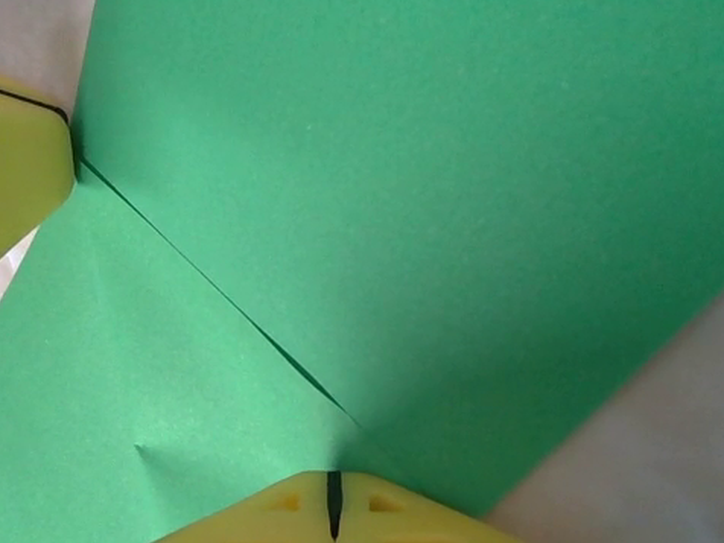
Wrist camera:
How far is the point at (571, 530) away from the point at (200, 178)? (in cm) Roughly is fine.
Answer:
7 cm
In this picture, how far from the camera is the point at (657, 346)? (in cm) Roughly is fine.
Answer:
6 cm
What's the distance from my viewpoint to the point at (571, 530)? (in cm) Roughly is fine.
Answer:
7 cm
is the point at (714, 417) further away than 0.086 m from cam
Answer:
Nope
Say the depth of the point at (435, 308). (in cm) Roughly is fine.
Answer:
8 cm
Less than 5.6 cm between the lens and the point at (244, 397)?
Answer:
Nope
